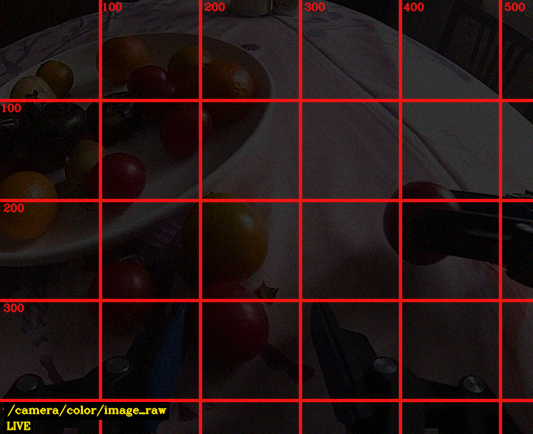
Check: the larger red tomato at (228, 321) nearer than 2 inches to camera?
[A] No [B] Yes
A

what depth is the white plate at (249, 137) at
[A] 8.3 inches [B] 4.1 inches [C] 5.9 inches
C

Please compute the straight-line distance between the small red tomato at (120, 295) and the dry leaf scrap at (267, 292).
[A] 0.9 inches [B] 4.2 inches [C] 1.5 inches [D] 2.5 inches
D

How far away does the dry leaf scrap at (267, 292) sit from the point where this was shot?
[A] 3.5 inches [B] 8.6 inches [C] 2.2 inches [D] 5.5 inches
D

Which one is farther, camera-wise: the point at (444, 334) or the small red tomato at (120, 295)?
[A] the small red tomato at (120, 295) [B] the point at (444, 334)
B

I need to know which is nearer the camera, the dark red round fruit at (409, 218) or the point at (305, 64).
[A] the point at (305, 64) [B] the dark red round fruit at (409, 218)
B

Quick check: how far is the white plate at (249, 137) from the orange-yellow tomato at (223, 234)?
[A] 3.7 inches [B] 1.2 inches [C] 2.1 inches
C

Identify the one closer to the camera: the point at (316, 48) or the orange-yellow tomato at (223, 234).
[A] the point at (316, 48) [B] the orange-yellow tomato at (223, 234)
B

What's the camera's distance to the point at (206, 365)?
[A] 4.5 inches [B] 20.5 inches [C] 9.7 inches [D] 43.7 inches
A

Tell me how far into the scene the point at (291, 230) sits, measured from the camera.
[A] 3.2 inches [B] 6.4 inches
B

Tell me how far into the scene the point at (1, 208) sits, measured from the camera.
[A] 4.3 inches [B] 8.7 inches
A

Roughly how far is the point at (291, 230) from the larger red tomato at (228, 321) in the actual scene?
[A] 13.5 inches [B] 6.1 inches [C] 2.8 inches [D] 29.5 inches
C

